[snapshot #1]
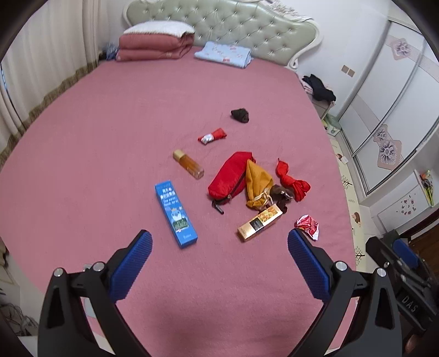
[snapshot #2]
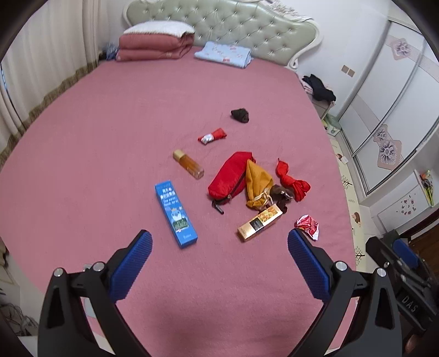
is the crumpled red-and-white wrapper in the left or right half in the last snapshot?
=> right
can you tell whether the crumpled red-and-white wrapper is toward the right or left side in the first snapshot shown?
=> right
